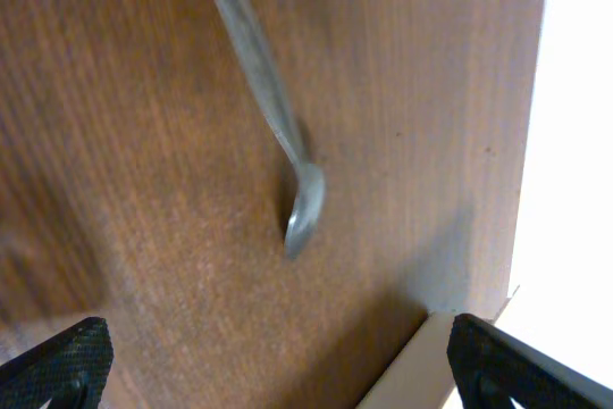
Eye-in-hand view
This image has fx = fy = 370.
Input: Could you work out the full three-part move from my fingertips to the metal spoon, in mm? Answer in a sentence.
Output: In gripper coordinates, the offset from the fingertips to the metal spoon is 8mm to the left, 61mm up and 60mm forward.
